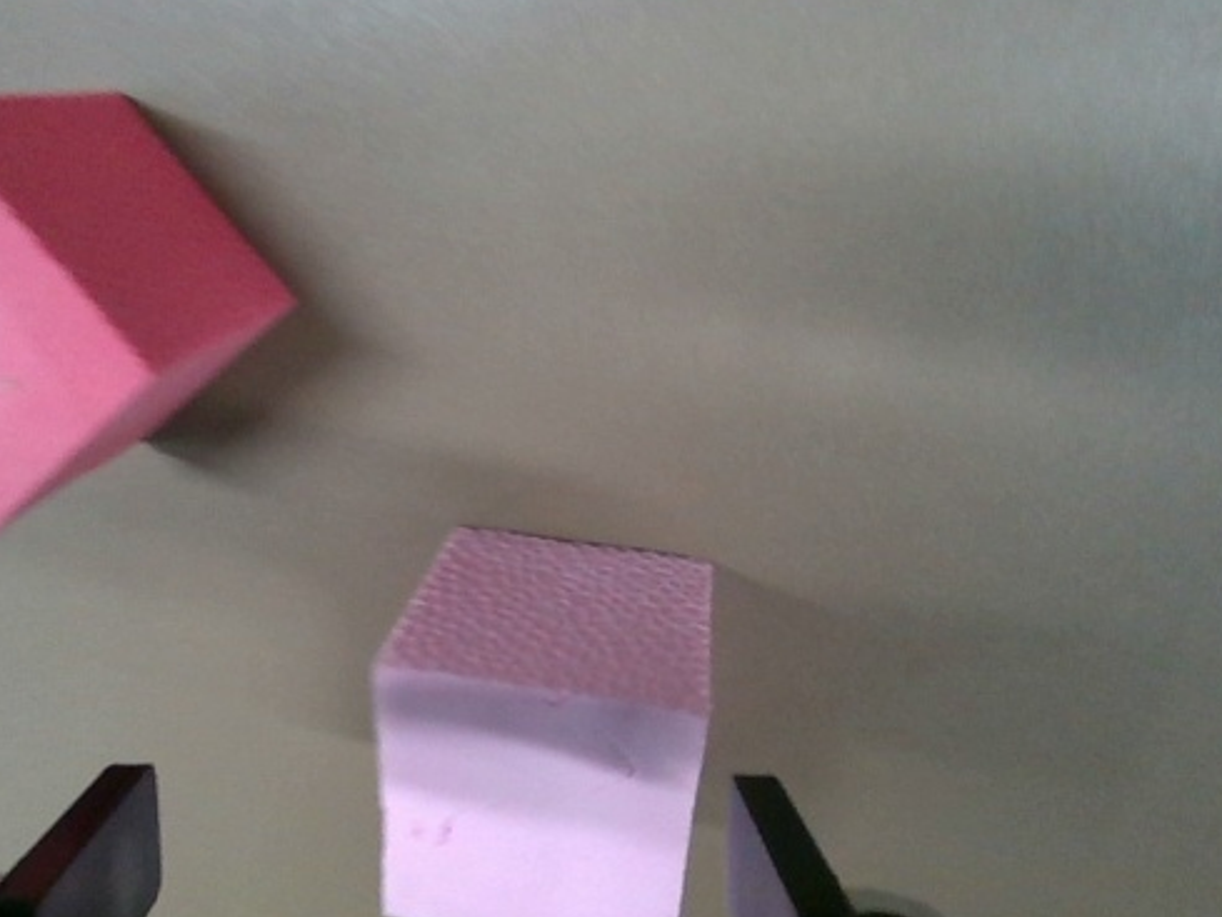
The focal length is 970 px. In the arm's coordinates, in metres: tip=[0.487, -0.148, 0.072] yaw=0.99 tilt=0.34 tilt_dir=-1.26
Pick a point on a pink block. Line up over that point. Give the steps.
Pink block: at (548, 785)
Where the gripper would land: (469, 761)
Gap right in the image ~ 0.015 m
Gap up in the image ~ -0.003 m
Image right, in the arm's axes = (cos(yaw), sin(yaw)) = (cos(0.99), sin(0.99)) = (0.549, 0.836)
Image up, in the arm's axes = (-sin(yaw), cos(yaw)) = (-0.836, 0.549)
Move = gap right * image right + gap up * image up = 0.015 * (0.549, 0.836) + (-0.003) * (-0.836, 0.549) = (0.011, 0.011) m
New position = tip + move = (0.487, -0.148) + (0.011, 0.011) = (0.498, -0.137) m
Distance to move = sqrt(0.011**2 + 0.011**2) = 0.016 m
Already lined up (within 0.02 m)? 0.016 < 0.02, so yes
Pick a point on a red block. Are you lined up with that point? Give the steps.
Red block: at (13, 301)
Where the gripper would land: (469, 761)
Gap right in the image ~ -0.078 m
Gap up in the image ~ 0.084 m
Image right, in the arm's axes = (cos(yaw), sin(yaw)) = (cos(0.99), sin(0.99)) = (0.549, 0.836)
Image up, in the arm's axes = (-sin(yaw), cos(yaw)) = (-0.836, 0.549)
Move = gap right * image right + gap up * image up = -0.078 * (0.549, 0.836) + 0.084 * (-0.836, 0.549) = (-0.113, -0.019) m
New position = tip + move = (0.487, -0.148) + (-0.113, -0.019) = (0.374, -0.167) m
Distance to move = sqrt((-0.113)**2 + (-0.019)**2) = 0.115 m
Lined up (within 0.02 m)? 0.115 >= 0.02, so no
